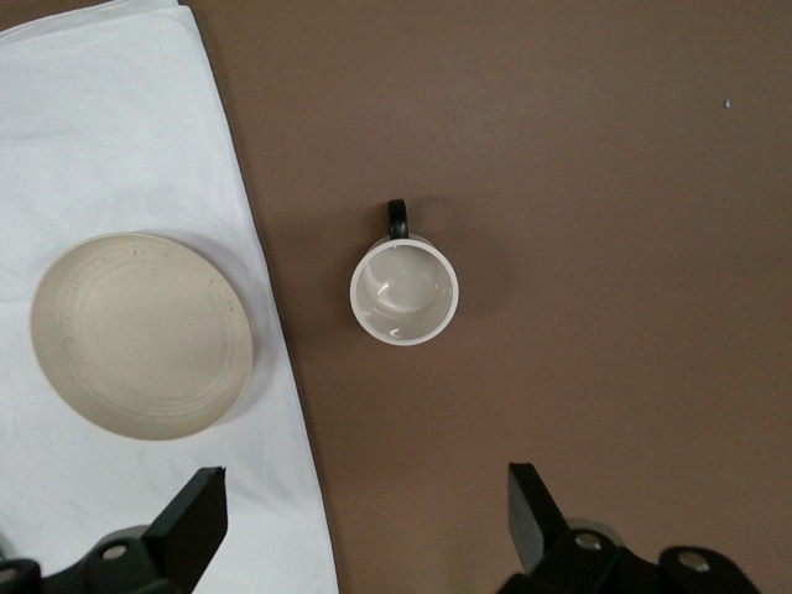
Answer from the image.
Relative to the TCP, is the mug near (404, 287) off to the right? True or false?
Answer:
True
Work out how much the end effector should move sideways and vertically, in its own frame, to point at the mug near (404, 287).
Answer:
Shift 1.9 cm to the right and 3.2 cm up.
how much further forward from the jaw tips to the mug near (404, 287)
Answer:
About 34.1 cm along the axis.
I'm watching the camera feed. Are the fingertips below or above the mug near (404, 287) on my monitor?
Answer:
In the image, the fingertips are below the mug near (404, 287).
